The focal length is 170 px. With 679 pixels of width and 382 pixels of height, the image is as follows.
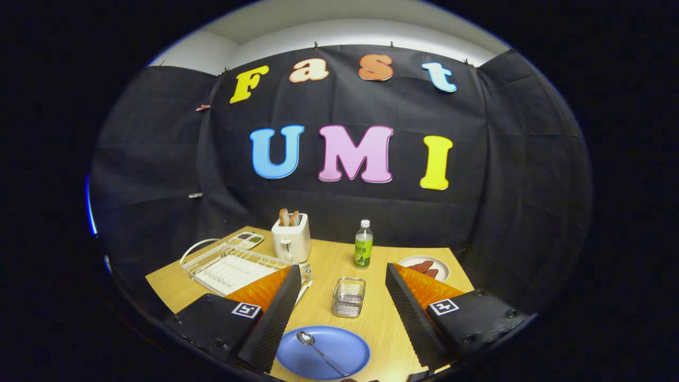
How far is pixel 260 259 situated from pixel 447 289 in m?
0.679

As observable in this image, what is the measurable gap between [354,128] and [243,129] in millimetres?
638

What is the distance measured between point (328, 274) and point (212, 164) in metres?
1.039

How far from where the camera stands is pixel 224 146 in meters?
0.844

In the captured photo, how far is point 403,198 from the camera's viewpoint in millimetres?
797

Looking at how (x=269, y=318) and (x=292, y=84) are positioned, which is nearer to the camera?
(x=269, y=318)

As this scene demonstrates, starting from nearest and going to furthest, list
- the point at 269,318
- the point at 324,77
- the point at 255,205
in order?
1. the point at 269,318
2. the point at 324,77
3. the point at 255,205

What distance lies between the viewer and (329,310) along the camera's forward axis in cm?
38.0

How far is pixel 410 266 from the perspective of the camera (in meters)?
0.568

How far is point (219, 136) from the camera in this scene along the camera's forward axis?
32.87 inches

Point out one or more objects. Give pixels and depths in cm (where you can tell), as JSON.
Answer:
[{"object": "table", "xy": [382, 318], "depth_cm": 34.2}, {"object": "plate", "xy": [324, 347]}]

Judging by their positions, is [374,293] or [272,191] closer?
[374,293]

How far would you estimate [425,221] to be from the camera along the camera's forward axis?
815mm

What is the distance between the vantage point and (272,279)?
0.347 feet

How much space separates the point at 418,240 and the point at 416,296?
0.853 m

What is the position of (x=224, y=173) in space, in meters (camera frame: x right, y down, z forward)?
(-0.739, -0.179, 0.884)

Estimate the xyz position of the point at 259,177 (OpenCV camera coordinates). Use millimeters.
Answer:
(-460, -130, 859)

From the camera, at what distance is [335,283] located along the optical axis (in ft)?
1.662
